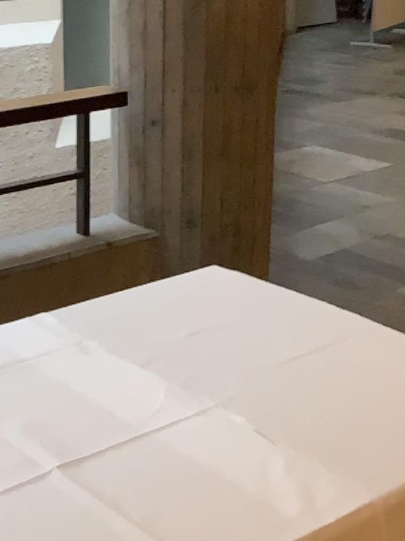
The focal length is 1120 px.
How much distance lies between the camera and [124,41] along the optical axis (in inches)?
131

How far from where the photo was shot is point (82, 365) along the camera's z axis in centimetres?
195

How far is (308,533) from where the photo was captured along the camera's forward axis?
1.48 meters

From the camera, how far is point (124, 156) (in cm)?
346

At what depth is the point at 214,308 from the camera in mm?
2189

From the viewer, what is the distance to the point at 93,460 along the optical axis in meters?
1.65

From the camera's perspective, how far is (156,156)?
342cm

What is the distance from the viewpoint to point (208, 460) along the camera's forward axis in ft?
5.44

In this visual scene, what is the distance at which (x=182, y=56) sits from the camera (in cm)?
332
